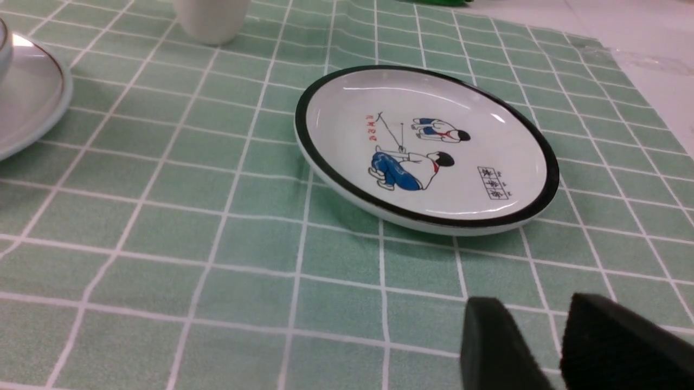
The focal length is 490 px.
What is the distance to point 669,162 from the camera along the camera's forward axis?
442 millimetres

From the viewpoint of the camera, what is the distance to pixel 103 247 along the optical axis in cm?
26.1

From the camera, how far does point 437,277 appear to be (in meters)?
0.291

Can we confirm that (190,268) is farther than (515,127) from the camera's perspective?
No

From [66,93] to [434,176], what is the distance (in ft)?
0.833

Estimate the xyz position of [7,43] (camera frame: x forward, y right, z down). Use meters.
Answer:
(0.293, -0.208, -0.096)

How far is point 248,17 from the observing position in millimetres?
492

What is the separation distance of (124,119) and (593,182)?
0.357 meters

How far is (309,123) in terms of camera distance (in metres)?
0.345

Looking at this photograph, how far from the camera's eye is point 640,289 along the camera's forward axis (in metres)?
0.318

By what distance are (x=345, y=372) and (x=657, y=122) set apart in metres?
0.435

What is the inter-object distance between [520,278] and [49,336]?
252mm

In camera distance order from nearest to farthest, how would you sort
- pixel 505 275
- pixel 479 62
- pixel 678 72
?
1. pixel 505 275
2. pixel 479 62
3. pixel 678 72

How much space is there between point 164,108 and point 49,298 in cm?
17.0

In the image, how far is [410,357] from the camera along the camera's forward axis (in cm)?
24.7

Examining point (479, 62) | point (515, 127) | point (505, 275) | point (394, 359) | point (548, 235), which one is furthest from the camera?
point (479, 62)

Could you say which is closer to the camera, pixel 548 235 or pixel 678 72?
pixel 548 235

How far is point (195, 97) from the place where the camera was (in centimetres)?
37.8

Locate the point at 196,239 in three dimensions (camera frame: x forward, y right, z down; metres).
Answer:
(0.277, -0.090, 0.020)

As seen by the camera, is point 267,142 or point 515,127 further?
point 515,127

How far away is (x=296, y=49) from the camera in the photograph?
1.520ft

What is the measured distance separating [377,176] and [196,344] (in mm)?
165

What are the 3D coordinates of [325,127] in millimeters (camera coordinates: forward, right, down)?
(365, -23, -57)
